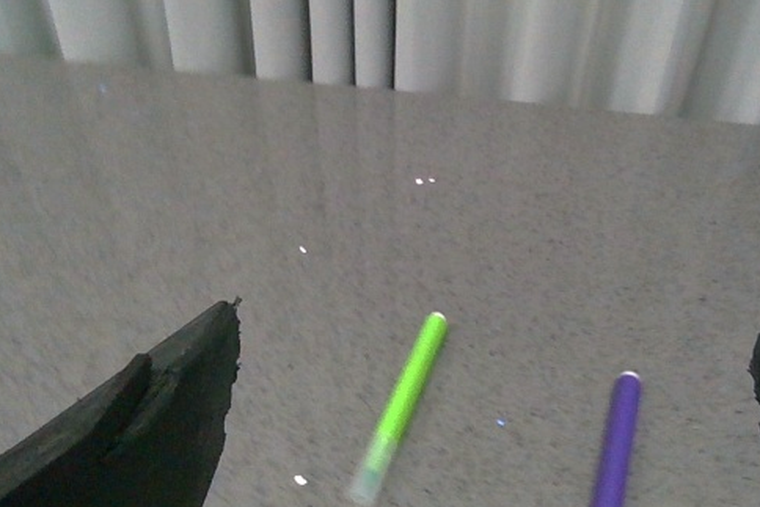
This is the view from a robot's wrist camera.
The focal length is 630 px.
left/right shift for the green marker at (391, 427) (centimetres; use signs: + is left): 3
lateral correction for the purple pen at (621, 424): right
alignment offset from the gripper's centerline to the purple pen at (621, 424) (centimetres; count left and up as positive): (-9, -20)
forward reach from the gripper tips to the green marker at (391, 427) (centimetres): 14
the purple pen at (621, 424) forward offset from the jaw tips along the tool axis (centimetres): 15
